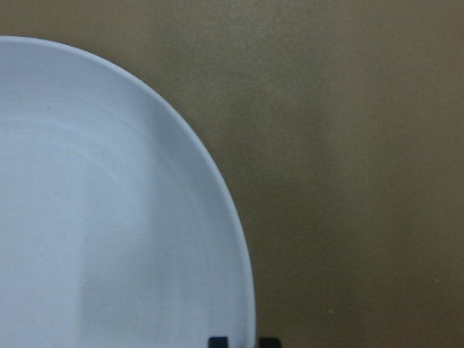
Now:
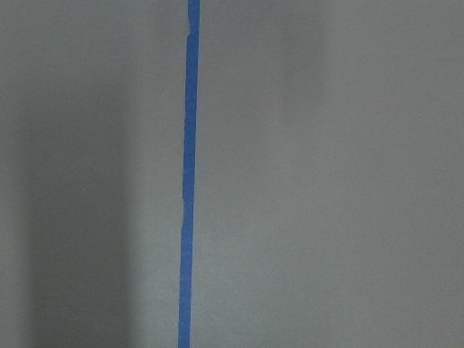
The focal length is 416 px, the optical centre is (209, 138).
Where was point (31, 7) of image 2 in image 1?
[228, 2]
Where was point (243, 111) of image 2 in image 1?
out of view
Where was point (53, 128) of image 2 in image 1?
[268, 190]
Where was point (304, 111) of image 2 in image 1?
out of view
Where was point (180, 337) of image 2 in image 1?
out of view
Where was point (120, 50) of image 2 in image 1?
[376, 58]
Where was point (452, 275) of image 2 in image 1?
out of view
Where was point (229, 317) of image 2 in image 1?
out of view
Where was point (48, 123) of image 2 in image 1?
[258, 182]
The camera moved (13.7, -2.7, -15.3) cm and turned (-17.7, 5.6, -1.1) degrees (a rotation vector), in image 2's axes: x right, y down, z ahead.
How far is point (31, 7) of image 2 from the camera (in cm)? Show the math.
Match in image 1: (228, 2)
Lens distortion: small
Without the rotation = (228, 2) rotated by (17.7, -5.6, 1.1) degrees = (191, -162)
Shift in y = -162 - 7 = -169 px
Pixels from centre = -162 - 138 = -300 px
Depth = (focal length × move down - pixels from centre × move ahead) / shift = (416 × (-2.7) - (-300) × (-15.3)) / (-169) = (-1123.2 - 4590) / (-169) = -5713.2 / (-169) = 33.8 cm
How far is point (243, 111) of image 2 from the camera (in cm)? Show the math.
Match in image 1: out of view, so can't triangulate
Depth by eye ≈ 34.7 cm
